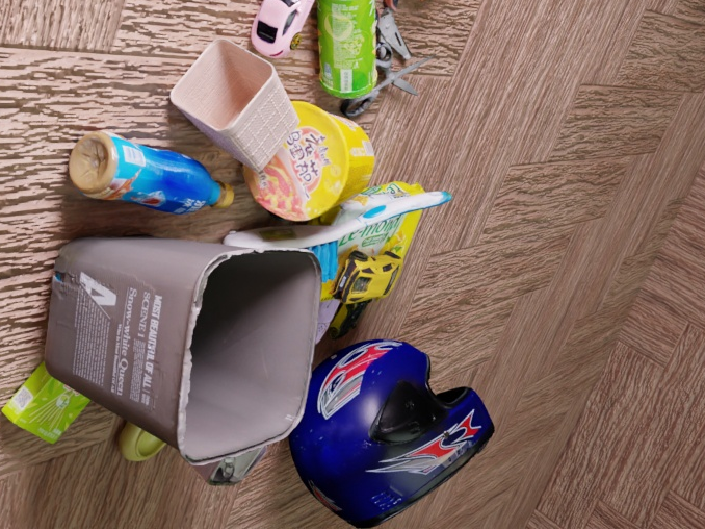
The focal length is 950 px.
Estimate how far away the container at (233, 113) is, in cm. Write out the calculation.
Edge pixels: (194, 61), (286, 139)
Real size ~ 12.9 cm
Size in the image = sqrt((286 - 194)**2 + (139 - 61)**2) = 121 px
Distance = focal length * real size / size in the image = 950 * 12.9 / 121 = 101.3 cm
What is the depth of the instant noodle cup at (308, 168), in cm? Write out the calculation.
Edge pixels: (348, 119), (276, 215)
Real size ~ 14.4 cm
Size in the image = sqrt((348 - 276)**2 + (215 - 119)**2) = 120 px
Distance = focal length * real size / size in the image = 950 * 14.4 / 120 = 114.0 cm
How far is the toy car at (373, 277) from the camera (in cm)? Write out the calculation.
Edge pixels: (338, 277), (398, 277)
Real size ~ 8.4 cm
Size in the image = 398 - 338 = 60 px
Distance = focal length * real size / size in the image = 950 * 8.4 / 60 = 133.0 cm
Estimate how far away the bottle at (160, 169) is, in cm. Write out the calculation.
Edge pixels: (69, 155), (233, 200)
Real size ~ 17.8 cm
Size in the image = sqrt((233 - 69)**2 + (200 - 155)**2) = 170 px
Distance = focal length * real size / size in the image = 950 * 17.8 / 170 = 99.5 cm
